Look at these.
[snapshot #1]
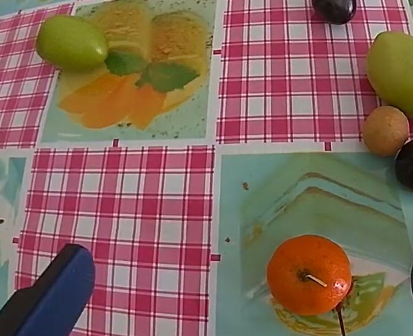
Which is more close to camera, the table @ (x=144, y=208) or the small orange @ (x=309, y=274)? The small orange.
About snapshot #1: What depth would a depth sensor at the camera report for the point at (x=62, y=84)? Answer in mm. Around 251 millimeters.
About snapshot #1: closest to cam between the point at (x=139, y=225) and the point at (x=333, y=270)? The point at (x=333, y=270).
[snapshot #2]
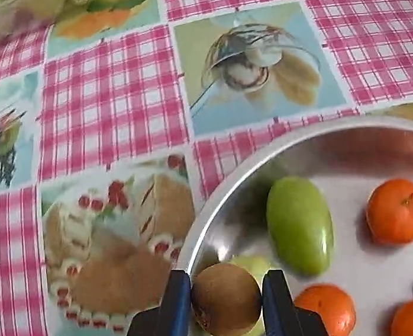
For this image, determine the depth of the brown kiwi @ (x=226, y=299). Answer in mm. Around 116 millimeters.
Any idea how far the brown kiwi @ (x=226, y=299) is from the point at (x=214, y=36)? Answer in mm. Around 234 millimeters.
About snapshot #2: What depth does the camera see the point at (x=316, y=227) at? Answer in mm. Around 185 millimeters.
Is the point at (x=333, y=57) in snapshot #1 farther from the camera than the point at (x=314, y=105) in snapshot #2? Nope.
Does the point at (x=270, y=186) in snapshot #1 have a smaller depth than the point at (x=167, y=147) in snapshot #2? Yep.
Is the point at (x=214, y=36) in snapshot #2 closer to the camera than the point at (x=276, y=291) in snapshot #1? Nope.
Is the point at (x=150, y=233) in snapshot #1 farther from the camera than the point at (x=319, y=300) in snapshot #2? Yep.
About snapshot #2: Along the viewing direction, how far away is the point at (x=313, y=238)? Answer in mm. Around 184 millimeters.
